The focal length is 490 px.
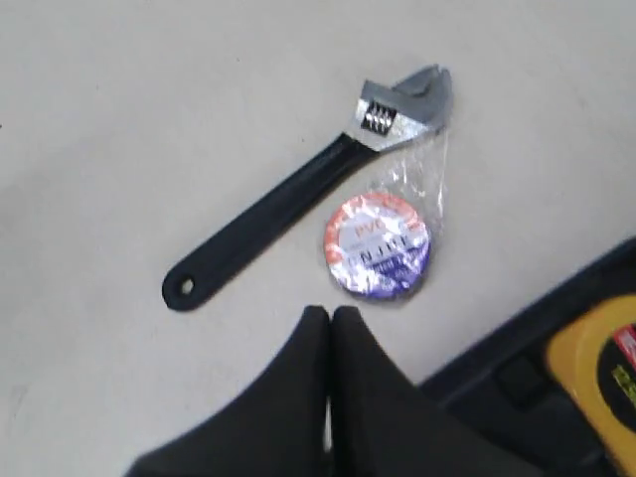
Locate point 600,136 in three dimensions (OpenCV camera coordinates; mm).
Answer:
(138, -40, 240)

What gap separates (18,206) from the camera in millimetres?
293

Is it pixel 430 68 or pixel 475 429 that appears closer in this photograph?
pixel 475 429

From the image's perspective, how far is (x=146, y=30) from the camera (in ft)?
1.03

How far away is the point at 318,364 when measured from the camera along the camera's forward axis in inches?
3.46

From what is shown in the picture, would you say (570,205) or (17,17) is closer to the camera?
(570,205)

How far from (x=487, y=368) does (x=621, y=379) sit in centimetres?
4.8

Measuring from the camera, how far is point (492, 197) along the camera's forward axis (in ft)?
0.79

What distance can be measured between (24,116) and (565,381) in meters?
0.33

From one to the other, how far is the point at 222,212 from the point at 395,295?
10.5 cm

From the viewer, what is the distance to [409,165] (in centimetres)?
25.4

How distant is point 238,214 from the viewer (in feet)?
0.86

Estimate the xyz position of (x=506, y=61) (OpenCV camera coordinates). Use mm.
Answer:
(100, -84, 262)

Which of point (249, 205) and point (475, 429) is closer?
point (475, 429)

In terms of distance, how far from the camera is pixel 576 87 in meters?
0.25

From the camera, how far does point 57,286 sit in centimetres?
27.1

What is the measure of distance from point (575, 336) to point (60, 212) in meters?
0.27

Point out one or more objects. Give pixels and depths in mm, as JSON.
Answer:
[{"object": "yellow tape measure", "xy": [596, 373], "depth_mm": 189}, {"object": "black adjustable wrench", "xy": [283, 204], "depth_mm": 254}, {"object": "small tape roll", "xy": [378, 247], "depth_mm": 226}]
